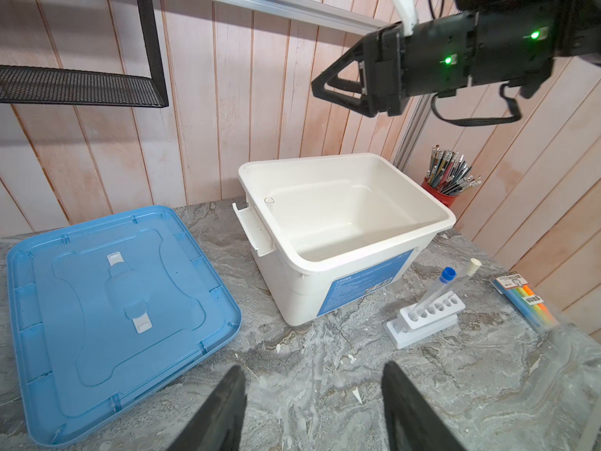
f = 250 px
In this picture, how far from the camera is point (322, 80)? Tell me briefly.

The depth is 28.3 cm.

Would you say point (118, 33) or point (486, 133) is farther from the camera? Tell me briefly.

Point (486, 133), it's more distant.

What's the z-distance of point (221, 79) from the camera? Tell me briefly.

Around 48.9 cm.

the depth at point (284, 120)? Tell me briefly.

Roughly 60.1 cm.

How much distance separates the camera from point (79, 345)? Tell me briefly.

Maybe 34.4 cm.

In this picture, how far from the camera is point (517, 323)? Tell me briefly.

50.4 cm from the camera.

